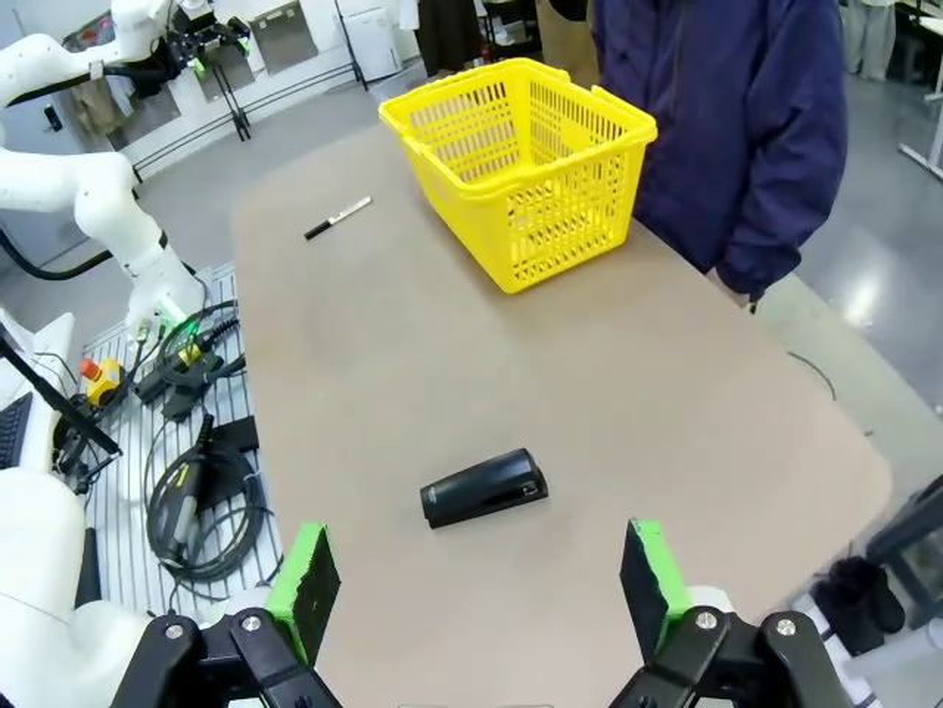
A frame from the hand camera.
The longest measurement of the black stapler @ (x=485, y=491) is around 4.5 inches.
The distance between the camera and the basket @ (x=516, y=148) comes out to 33.6 inches.
